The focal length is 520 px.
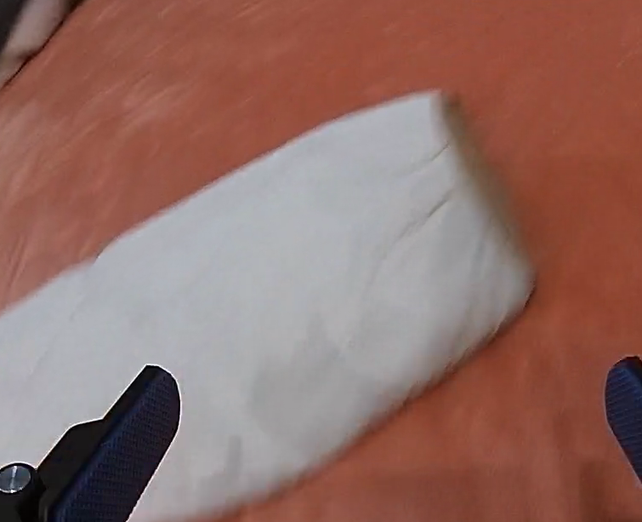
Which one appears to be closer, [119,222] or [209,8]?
[119,222]

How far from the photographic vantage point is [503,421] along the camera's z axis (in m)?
0.14

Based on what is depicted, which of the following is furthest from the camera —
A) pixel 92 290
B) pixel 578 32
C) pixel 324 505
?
pixel 92 290

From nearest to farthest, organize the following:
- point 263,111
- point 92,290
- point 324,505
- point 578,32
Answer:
point 324,505 → point 578,32 → point 92,290 → point 263,111

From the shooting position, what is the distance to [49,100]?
1.804 feet

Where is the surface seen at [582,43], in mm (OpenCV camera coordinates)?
(119, -99, 205)

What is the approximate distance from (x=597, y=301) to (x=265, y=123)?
207 millimetres

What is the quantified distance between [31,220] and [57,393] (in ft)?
0.71

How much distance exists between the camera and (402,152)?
19.7 centimetres

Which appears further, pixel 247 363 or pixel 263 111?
pixel 263 111

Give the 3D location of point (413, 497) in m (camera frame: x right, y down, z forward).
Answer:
(0.026, 0.072, 0.146)

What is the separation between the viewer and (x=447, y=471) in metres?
0.14

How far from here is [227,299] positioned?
0.21 m

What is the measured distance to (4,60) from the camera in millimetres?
763

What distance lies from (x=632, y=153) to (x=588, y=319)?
6.9 centimetres

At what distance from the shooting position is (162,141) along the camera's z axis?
0.34 m

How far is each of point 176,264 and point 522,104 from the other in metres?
0.17

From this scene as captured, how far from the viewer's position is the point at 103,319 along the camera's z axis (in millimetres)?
241

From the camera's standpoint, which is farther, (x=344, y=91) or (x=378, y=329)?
(x=344, y=91)

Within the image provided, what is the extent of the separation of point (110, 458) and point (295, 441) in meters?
0.09

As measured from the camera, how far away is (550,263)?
162 millimetres

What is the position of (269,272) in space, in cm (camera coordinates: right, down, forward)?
(-2.0, 0.5, 20.4)

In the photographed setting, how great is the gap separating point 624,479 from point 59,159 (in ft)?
1.52
